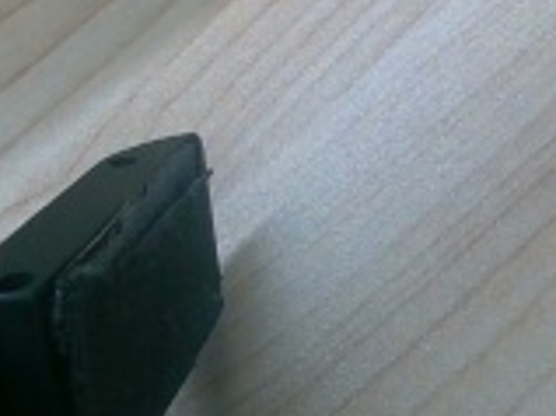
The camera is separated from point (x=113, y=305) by 74 mm.
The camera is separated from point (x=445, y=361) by 96 mm.
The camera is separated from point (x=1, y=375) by 68 mm.
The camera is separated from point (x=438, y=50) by 115 mm.
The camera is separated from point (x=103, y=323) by 72 mm.
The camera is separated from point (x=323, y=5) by 122 mm.
